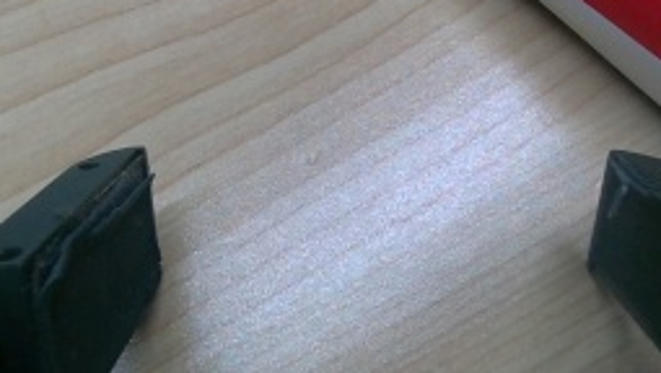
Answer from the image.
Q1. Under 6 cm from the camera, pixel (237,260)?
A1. No.

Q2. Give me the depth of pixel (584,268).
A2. Approx. 11 cm.

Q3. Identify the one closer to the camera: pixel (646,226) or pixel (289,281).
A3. Pixel (646,226).

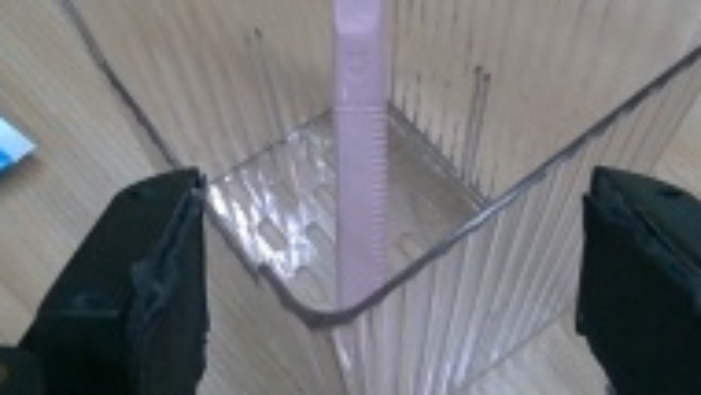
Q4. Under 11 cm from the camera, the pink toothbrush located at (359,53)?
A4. No.

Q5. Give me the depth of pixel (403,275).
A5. Approx. 12 cm.

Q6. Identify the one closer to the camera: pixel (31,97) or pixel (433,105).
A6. Pixel (433,105).

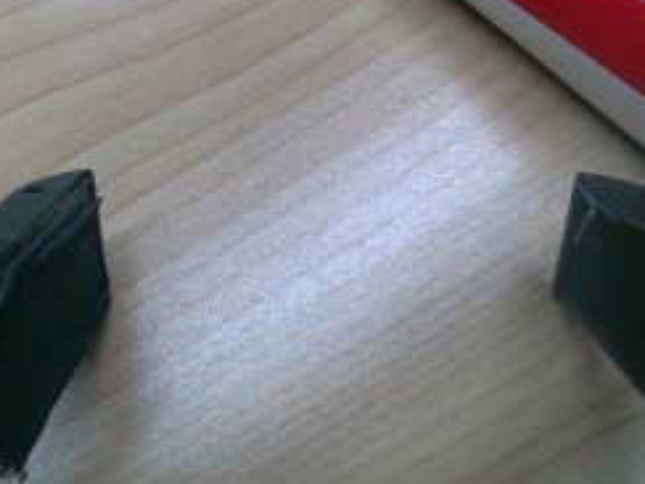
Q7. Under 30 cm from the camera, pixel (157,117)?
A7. Yes.

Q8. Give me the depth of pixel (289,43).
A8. Approx. 13 cm.

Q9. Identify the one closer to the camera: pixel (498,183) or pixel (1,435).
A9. Pixel (1,435).

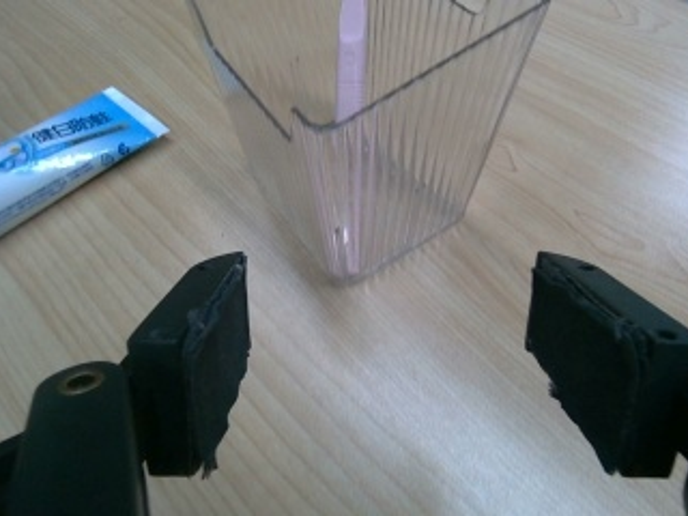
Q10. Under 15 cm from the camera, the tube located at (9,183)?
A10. No.

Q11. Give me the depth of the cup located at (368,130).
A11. Approx. 14 cm.

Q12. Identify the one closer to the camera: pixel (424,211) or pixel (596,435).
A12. Pixel (596,435).

